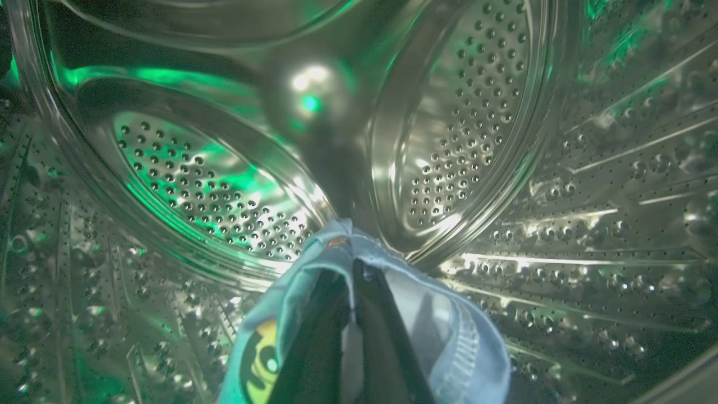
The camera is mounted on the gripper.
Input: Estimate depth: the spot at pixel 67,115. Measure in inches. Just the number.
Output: 9.6
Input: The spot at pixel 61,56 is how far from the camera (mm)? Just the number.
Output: 217
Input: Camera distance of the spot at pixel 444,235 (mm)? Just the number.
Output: 318
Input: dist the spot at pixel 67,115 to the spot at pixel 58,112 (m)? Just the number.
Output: 0.007
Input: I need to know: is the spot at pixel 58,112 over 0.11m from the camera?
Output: Yes.
